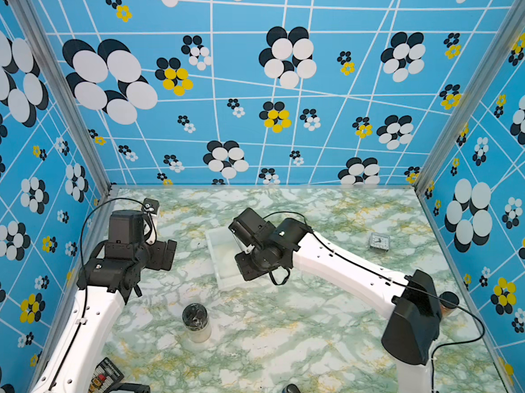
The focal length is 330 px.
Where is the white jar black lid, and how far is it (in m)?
(195, 317), 0.797 m
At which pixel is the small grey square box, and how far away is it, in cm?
(381, 242), 104.1 cm
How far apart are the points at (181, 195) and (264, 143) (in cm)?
35.5
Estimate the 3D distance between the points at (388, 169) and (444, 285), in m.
0.45
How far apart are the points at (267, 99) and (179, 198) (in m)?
0.47
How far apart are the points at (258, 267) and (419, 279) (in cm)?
31.9
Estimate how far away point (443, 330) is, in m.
0.88
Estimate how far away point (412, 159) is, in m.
1.17
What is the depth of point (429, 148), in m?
1.13
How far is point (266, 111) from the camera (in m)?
1.04
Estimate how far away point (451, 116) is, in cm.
102.9
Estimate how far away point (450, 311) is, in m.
0.84
